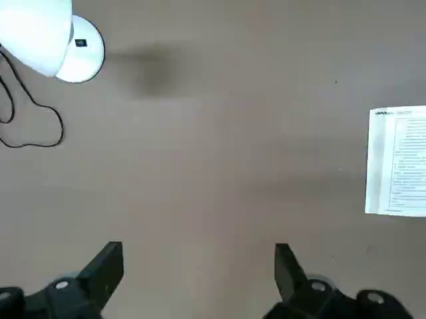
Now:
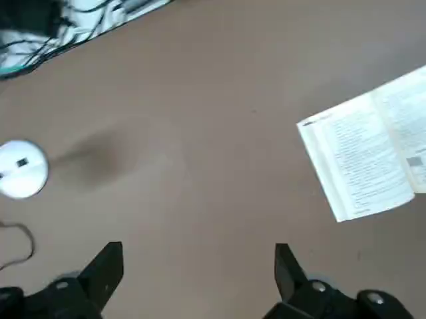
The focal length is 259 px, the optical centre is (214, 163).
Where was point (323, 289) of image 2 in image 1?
on the gripper
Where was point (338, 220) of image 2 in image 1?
[366, 212]
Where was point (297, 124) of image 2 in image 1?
[371, 111]
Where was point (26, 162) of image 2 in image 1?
[85, 44]
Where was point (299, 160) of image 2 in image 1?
[357, 145]
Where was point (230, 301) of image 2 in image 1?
[240, 251]
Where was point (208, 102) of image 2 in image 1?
[296, 55]
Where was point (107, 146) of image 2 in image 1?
[175, 60]
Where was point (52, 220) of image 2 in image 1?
[91, 116]
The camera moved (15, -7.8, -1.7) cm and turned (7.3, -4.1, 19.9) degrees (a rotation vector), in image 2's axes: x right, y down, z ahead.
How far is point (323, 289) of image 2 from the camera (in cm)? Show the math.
Same point in image 1: it moves with the camera, so can't triangulate
Depth by eye ≈ 9.4 cm
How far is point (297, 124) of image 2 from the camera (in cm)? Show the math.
Same point in image 1: (371, 111)
Lens distortion: small
Without the rotation = (371, 111) rotated by (-7.3, 4.1, -19.9) degrees = (370, 89)
Disparity in x = 370 − 297 = 73 px
Pixels from centre = 370 − 214 = 156 px
Depth = (focal length × move right − pixels from centre × move ahead) ÷ disparity = (259 × 15 − 156 × (-1.7)) ÷ 73 = (3885 − (-265.2)) ÷ 73 = 4150.2 ÷ 73 = 56.9 cm
